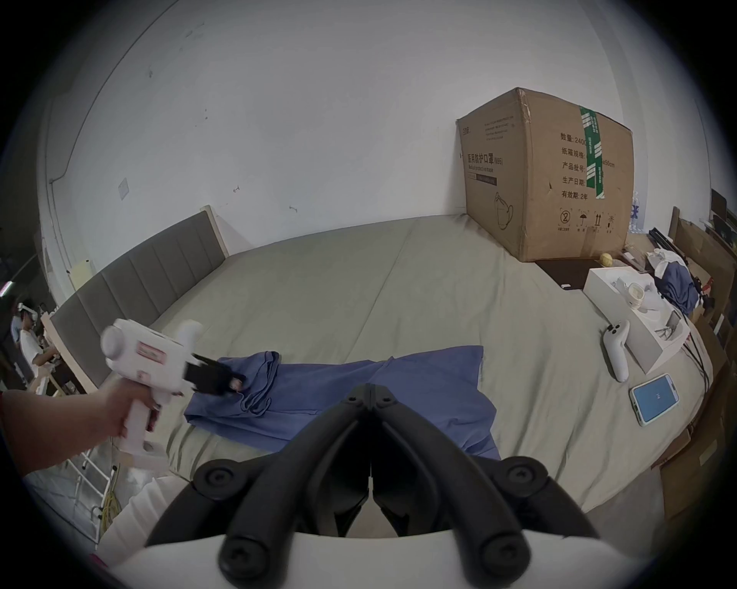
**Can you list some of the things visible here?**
Cardboard box, phone, blue garment, bed

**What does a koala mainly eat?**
A koala mainly eats eucalyptus leaves.

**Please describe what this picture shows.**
A hand holds a white gripper device over blue clothing on a bed, with a big cardboard box and several small items to the right.

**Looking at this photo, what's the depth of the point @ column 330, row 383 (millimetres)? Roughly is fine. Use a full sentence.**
In camera coordinates, the point @ column 330, row 383 has a depth of 311 mm.

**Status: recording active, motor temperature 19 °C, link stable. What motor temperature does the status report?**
The motor temperature is 19 °C.

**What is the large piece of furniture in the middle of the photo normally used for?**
Sleeping or resting

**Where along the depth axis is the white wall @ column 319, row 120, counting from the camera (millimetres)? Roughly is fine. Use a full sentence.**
The distance from the camera to the white wall @ column 319, row 120 comes out to 849 mm.

